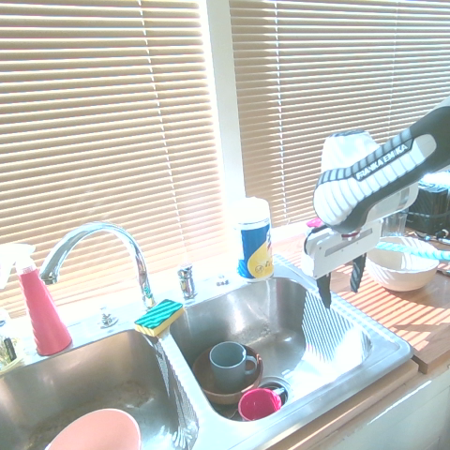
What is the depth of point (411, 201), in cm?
58.7
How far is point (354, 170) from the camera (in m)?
0.494
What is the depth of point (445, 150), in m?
0.401
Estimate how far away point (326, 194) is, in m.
0.533
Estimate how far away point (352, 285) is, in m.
0.805
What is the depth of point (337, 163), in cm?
62.6
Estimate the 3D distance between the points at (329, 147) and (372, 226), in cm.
21.0
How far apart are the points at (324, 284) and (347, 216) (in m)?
0.239
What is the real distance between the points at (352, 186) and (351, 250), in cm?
25.1
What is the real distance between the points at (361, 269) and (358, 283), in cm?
3.3
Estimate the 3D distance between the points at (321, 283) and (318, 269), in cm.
6.8
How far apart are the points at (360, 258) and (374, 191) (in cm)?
31.5
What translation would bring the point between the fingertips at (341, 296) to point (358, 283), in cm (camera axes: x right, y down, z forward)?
3.8, -2.7, 0.8
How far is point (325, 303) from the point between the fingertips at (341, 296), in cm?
5.0
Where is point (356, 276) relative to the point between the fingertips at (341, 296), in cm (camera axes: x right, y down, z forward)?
3.2, -4.4, 0.2
